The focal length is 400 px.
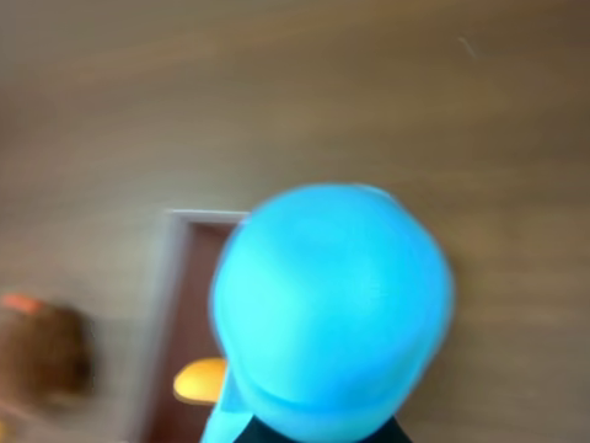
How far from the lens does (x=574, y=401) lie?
0.290 meters

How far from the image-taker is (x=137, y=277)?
0.470 meters

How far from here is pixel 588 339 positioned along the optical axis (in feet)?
0.979

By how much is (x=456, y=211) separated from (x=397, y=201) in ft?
0.186

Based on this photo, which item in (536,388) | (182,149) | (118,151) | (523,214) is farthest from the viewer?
(118,151)

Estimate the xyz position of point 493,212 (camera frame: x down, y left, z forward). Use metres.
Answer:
(-0.008, -0.183, 0.353)

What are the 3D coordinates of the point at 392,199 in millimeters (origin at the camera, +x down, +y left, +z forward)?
(-21, -98, 390)

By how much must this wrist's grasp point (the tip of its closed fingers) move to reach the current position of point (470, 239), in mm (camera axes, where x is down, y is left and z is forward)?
(-18, -153, 258)

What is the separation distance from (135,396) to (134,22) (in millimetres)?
490

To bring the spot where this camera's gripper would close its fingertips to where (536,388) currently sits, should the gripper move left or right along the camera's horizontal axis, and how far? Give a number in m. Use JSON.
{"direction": "right", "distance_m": 0.185}

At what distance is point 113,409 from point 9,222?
0.314 metres

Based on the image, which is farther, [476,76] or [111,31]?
[111,31]

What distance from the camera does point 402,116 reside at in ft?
1.353

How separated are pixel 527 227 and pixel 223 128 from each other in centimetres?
35.1

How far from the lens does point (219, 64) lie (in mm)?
525

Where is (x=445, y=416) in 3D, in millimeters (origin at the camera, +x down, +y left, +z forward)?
(161, -125, 320)

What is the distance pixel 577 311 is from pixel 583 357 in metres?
0.035

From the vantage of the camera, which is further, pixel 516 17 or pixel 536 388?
pixel 516 17

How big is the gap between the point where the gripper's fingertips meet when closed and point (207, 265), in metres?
0.363

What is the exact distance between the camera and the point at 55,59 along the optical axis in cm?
62.5

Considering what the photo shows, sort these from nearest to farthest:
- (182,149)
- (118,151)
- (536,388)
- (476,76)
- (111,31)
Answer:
(536,388), (476,76), (182,149), (118,151), (111,31)

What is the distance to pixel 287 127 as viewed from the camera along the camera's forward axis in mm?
459

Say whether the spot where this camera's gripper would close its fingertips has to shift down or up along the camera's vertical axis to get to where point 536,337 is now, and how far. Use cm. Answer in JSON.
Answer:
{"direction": "down", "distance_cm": 6.1}

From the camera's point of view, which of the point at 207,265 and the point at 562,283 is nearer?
the point at 562,283

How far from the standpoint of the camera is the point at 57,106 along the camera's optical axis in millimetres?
614

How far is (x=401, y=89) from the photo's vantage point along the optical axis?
0.422m

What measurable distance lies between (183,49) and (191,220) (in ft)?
0.827
